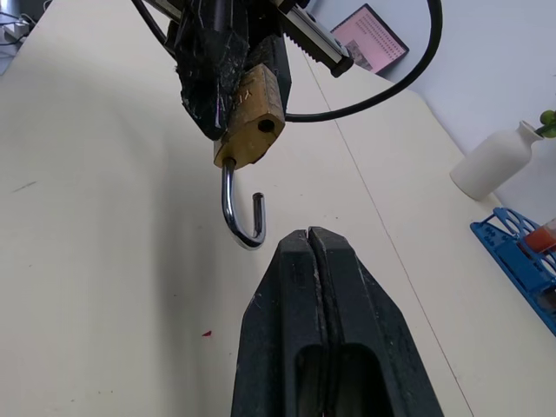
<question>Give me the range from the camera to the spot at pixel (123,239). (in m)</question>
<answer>0.230</answer>
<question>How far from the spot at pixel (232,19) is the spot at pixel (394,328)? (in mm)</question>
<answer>101</answer>
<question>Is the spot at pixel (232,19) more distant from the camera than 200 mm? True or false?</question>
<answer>False.</answer>
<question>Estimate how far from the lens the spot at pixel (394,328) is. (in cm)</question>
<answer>6.4</answer>
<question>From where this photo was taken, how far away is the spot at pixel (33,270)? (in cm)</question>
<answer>19.1</answer>
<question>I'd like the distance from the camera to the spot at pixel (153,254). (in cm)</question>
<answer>23.3</answer>
